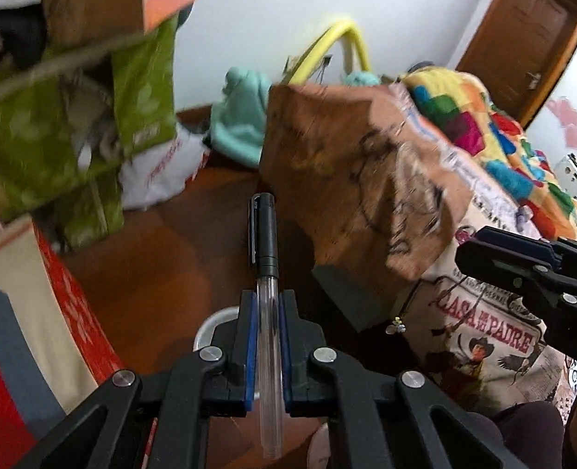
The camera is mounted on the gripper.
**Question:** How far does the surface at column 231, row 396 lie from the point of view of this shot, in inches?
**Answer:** 2.6 in

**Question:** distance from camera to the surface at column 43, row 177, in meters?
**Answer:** 0.364 m

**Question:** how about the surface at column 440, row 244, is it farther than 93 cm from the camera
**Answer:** No

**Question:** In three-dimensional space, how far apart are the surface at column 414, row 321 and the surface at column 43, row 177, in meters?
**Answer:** 0.734 m

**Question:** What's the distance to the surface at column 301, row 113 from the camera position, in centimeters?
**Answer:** 52.7 cm

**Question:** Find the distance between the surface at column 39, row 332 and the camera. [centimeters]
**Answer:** 27.3 cm

